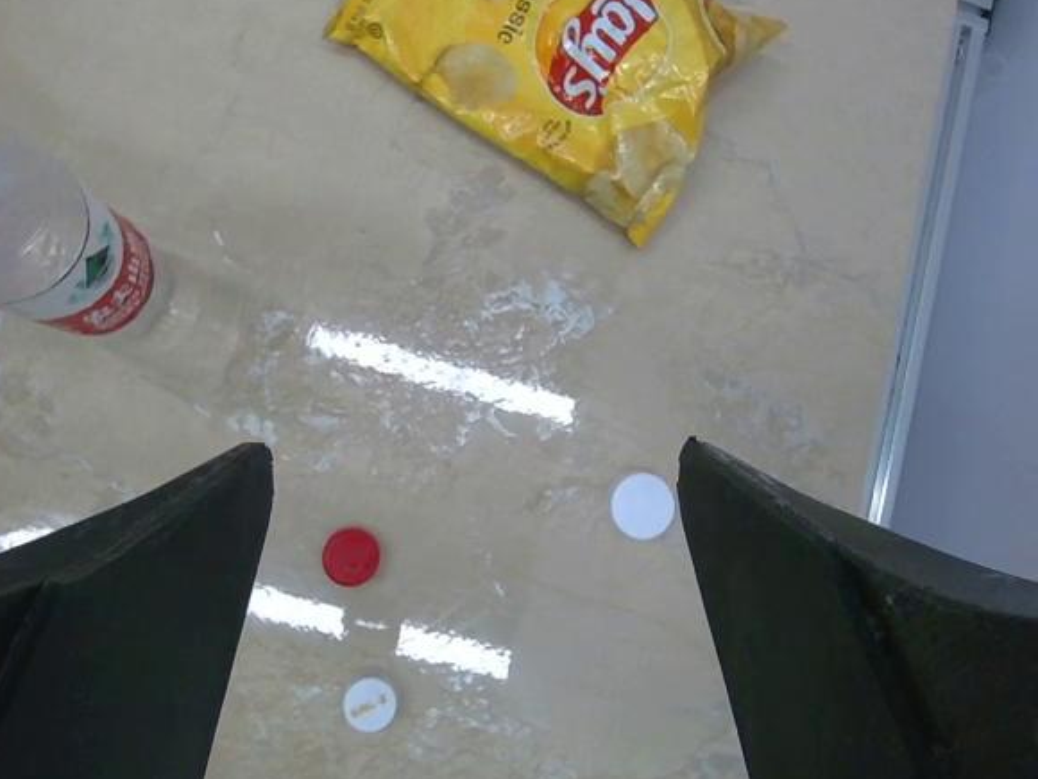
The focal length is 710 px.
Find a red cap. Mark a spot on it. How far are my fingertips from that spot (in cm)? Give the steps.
Where the fingertips would meet: pixel (472, 455), depth ≈ 14.9 cm
Red cap: pixel (351, 556), depth ≈ 38.8 cm
Forward = object depth - fingertip depth = 38.8 - 14.9 = 23.9 cm
Right of the fingertips ≈ -6.9 cm
Down from the fingertips ≈ 8.4 cm
Straight-line distance = √(forward² + right² + down²) = √(23.9² + (-6.9)² + 8.4²) = 26.3 cm
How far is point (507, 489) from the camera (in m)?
0.411
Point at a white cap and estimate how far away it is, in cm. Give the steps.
Location: (371, 701)
Edges: (370, 677), (370, 731)
Size in pixels = 731 - 677 = 54 px
True size ≈ 2.8 cm
Distance = focal length · true size / size in pixels = 710 · 2.8 / 54 = 36.8 cm
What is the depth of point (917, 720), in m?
0.068
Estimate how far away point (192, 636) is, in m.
0.108
